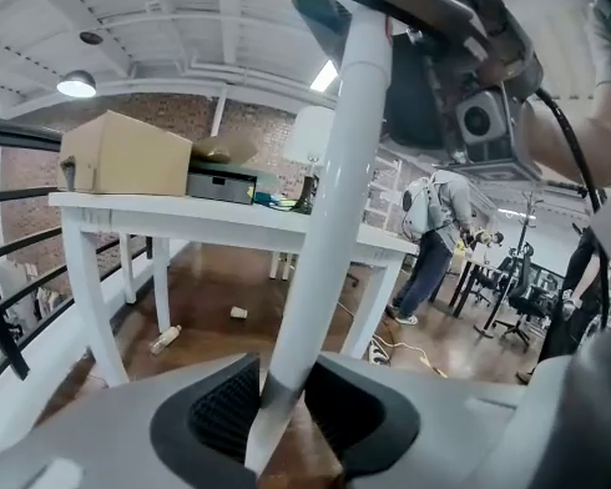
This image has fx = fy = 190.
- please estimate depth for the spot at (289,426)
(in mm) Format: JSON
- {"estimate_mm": 550}
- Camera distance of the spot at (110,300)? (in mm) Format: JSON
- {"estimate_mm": 741}
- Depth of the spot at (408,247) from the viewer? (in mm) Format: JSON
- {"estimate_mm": 448}
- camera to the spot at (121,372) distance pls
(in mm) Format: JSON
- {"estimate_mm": 323}
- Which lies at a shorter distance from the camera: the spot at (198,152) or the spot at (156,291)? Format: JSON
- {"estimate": "spot at (198,152)"}
